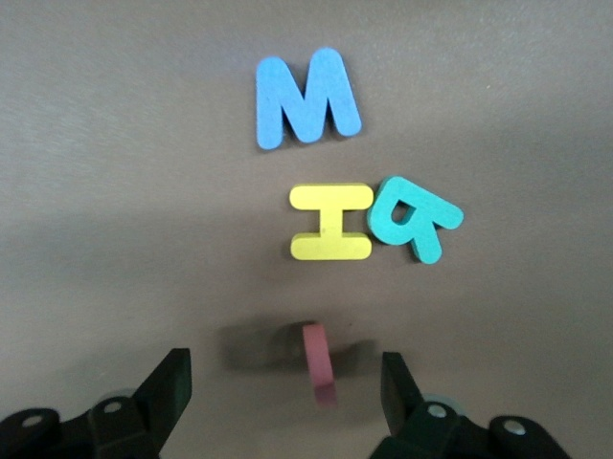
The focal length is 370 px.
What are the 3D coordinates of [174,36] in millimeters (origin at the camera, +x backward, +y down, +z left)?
(-132, -71, 48)

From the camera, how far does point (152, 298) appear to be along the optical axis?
157mm

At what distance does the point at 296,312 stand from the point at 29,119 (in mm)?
128

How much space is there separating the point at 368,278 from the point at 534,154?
0.268ft

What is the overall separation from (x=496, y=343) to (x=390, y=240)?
0.07m

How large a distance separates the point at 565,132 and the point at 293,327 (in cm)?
13.4

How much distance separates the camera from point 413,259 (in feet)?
0.50

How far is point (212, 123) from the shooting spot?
0.459ft

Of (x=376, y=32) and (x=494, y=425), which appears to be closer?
(x=494, y=425)

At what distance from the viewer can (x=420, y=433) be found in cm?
9.6

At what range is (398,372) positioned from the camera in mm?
134

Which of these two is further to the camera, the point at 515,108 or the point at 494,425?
the point at 515,108

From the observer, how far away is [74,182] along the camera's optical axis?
144mm

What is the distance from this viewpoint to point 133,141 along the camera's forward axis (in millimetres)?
141

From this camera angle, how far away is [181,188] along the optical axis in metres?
0.15

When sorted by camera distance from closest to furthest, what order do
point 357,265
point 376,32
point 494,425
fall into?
point 494,425 → point 376,32 → point 357,265

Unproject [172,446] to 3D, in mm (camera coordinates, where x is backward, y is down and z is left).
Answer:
(-175, 101, 65)

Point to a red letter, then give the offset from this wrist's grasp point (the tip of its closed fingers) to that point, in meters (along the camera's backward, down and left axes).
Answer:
[318,363], offset (0.021, -0.012, -0.014)
